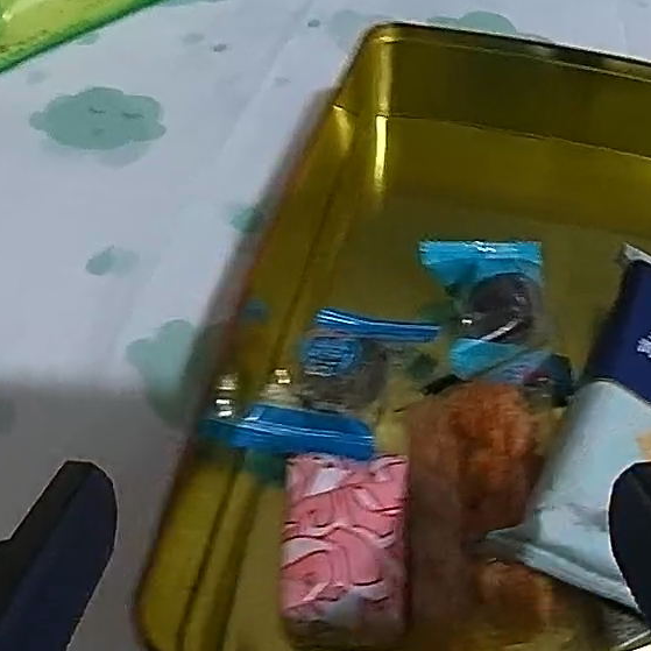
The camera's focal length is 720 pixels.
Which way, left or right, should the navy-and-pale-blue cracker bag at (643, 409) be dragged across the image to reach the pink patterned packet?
Left.
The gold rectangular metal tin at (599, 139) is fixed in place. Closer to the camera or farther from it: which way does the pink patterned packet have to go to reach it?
Farther.
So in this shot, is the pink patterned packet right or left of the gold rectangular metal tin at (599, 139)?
Left.
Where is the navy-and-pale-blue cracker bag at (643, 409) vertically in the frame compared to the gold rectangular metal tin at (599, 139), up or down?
Down.
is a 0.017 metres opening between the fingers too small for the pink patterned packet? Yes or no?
Yes.
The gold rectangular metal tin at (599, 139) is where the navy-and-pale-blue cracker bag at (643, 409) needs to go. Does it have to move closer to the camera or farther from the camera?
Farther.
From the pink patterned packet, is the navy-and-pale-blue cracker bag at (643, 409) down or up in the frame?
Up.
